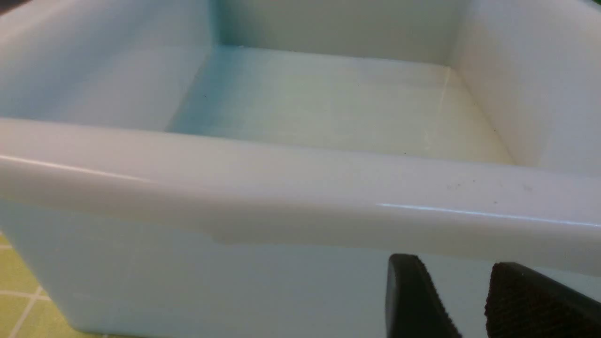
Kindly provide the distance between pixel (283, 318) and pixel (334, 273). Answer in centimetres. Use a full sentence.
Pixel (334, 273) lies at a distance from pixel (283, 318) of about 4.4 cm.
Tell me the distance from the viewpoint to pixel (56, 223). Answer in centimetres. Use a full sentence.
Relative to the camera, pixel (56, 223) sits at a depth of 15.9 cm.
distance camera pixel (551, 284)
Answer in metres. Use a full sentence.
Measured from the camera, pixel (551, 284) is 0.098 m away.
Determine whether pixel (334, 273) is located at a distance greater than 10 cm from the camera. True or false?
true
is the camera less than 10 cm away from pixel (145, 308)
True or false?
false
